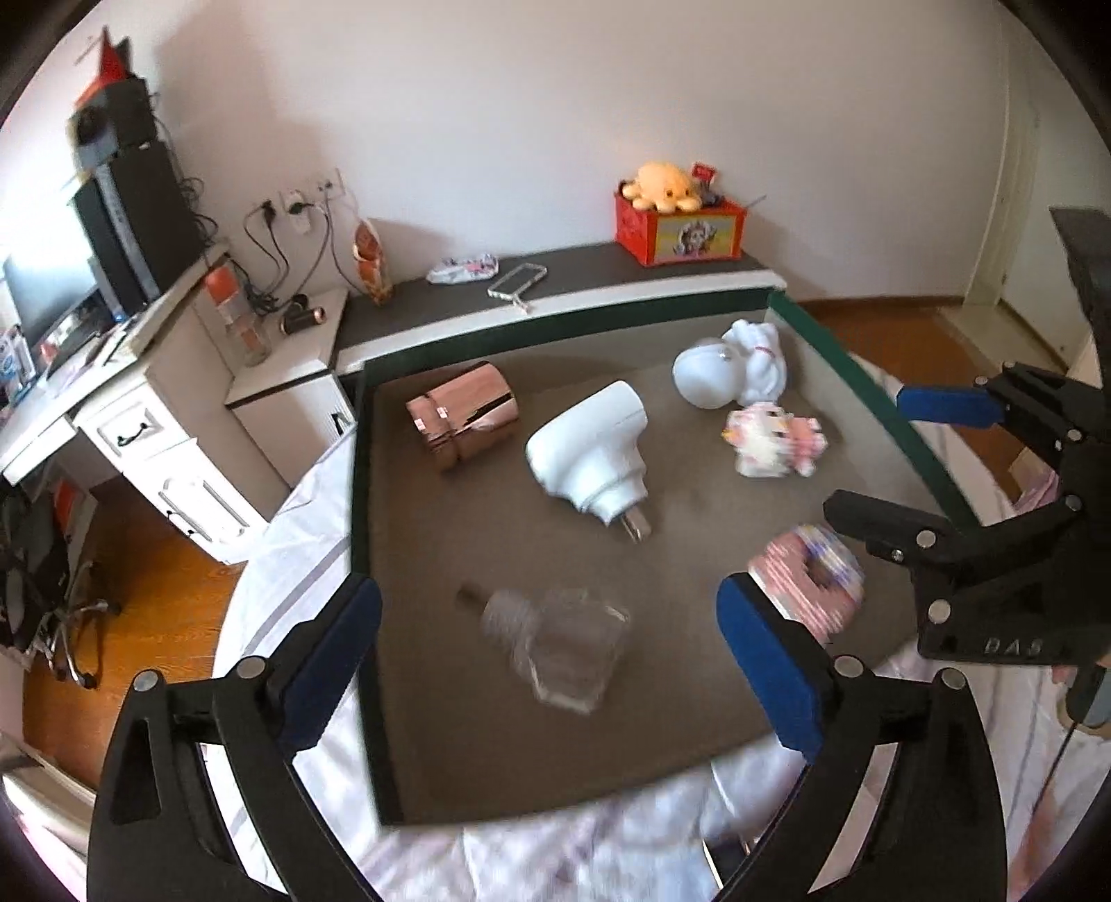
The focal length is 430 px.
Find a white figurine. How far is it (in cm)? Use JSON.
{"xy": [738, 368], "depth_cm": 22.5}
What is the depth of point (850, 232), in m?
1.262
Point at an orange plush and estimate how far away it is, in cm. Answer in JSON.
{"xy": [661, 186], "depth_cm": 88.9}
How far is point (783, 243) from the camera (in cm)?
127.5
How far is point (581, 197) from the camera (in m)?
1.044
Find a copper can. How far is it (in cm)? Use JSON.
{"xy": [464, 415], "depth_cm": 21.3}
